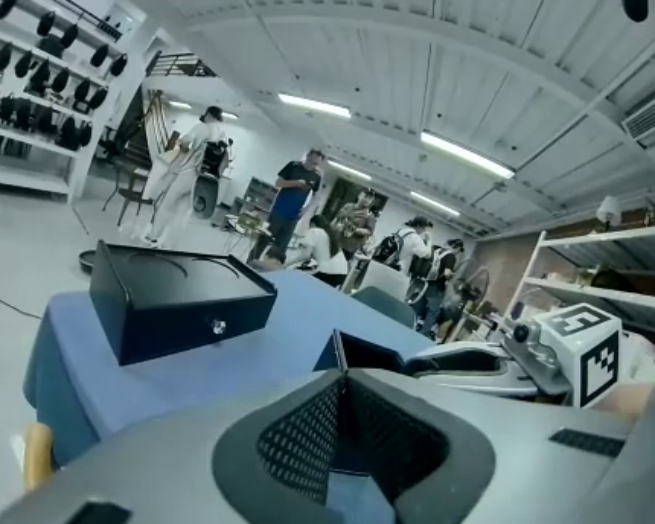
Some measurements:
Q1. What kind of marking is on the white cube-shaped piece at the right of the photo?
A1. It has black-and-white square marker patterns, like blocky printed codes.

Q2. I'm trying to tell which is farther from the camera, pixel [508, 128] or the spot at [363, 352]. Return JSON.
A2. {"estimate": "pixel [508, 128]"}

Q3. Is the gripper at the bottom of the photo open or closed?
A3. The gripper looks closed, with its two dark fingers meeting at their tips.

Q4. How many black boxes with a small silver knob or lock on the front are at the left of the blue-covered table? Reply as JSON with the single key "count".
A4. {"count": 1}

